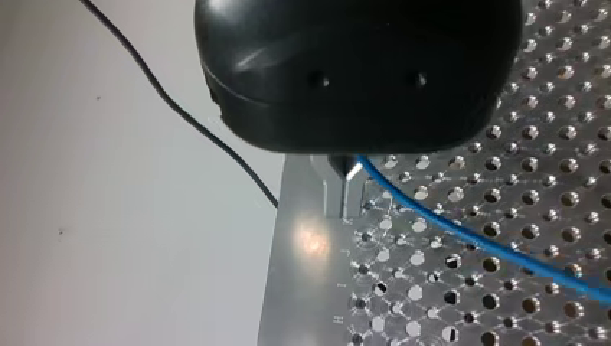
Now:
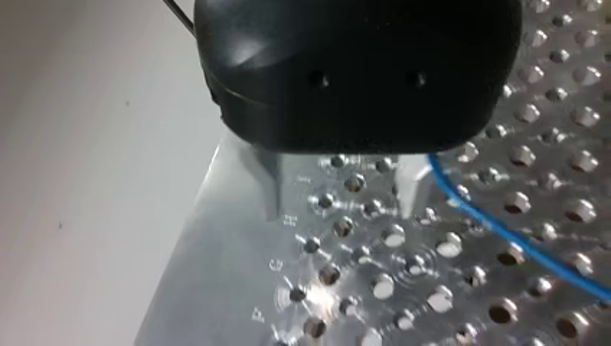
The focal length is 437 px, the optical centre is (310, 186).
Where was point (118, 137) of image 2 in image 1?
[98, 137]
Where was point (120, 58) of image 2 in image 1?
[80, 52]
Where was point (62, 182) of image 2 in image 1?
[52, 188]
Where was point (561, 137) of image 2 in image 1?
[516, 248]
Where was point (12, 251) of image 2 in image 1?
[18, 262]
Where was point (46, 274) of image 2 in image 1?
[59, 280]
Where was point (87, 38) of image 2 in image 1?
[40, 32]
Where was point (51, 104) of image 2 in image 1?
[19, 109]
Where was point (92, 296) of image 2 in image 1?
[108, 294]
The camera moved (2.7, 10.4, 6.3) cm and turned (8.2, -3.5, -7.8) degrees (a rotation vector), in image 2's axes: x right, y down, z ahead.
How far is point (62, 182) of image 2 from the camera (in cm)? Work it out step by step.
In image 1: (52, 188)
Lens distortion: small
Corrected for the turn = (52, 188) rotated by (-8.2, 3.5, 7.8) degrees = (83, 217)
Parallax in y = 217 - 182 = 35 px
Pixels from centre = 217 - 186 = 31 px
Depth = (focal length · move down - pixels from centre · move ahead) / parallax = (437 · 10.4 - 31 · 6.3) / 35 = (4544.8 - 195.3) / 35 = 4349.5 / 35 = 124.3 cm
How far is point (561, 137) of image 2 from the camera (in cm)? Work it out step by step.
In image 1: (516, 248)
Lens distortion: small
Corrected for the turn = (516, 248) rotated by (-8.2, 3.5, 7.8) degrees = (542, 348)
Parallax in y = 348 - 137 = 211 px
Pixels from centre = 348 - 186 = 162 px
Depth = (focal length · move down - pixels from centre · move ahead) / parallax = (437 · 10.4 - 162 · 6.3) / 211 = (4544.8 - 1020.6) / 211 = 3524.2 / 211 = 16.7 cm
